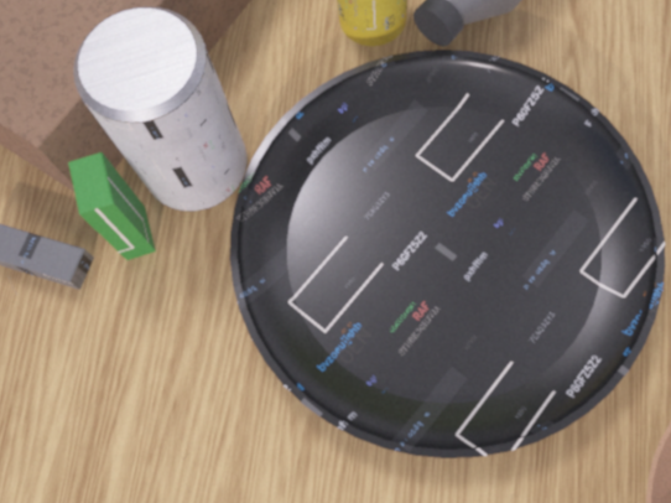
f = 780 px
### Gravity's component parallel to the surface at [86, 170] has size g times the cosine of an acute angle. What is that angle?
90°.

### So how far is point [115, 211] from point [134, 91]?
0.071 m.

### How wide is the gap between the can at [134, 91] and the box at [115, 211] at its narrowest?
0.008 m.

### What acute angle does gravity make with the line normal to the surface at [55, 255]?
0°.

